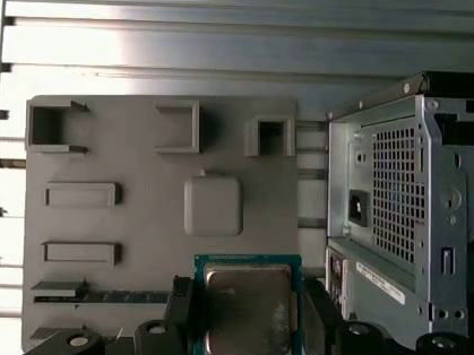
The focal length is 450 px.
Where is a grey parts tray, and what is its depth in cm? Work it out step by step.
Position in the image: (144, 183)
Edge pixels: (25, 222), (296, 222)
Apparent span = 296 − 25 = 271 px
Real span ≈ 21.8 cm
Distance from the camera = focal length × real span ÷ apparent span = 450 × 21.8 ÷ 271 = 36.2 cm
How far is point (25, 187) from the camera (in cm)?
36.0
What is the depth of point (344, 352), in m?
0.100
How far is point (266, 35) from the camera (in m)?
0.377
